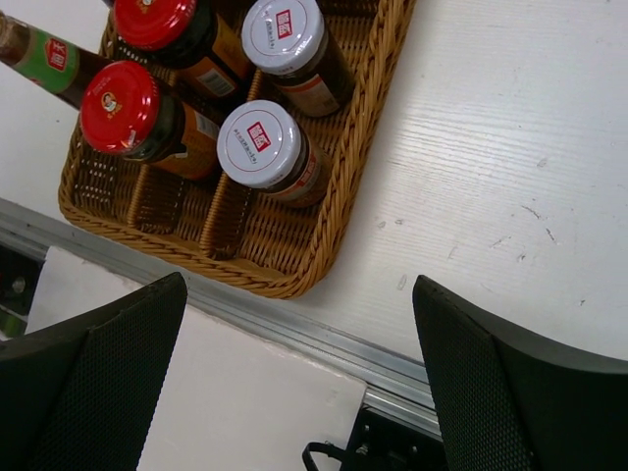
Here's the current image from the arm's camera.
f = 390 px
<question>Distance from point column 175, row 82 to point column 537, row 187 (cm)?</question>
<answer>Looks like 32.8 cm.</answer>
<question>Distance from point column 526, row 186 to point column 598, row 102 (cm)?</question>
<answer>Looks like 8.1 cm.</answer>
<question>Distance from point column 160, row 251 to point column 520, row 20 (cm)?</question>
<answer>Looks like 36.1 cm.</answer>
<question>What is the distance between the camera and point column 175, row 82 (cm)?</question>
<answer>Its depth is about 35.6 cm.</answer>
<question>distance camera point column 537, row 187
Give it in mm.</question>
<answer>Around 299 mm.</answer>
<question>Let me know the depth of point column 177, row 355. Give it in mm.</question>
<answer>Its depth is about 387 mm.</answer>
